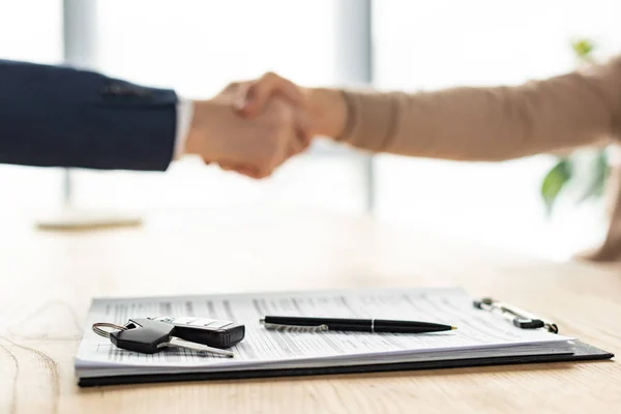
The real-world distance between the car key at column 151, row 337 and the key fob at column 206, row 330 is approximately 3.4 cm.
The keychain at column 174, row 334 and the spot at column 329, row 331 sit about 10.1 cm from each other.
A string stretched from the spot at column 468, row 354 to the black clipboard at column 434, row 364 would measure 2.3 cm.
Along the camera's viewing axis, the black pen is 79.0 cm out.
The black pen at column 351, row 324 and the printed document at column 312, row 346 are 4.5 cm apart.
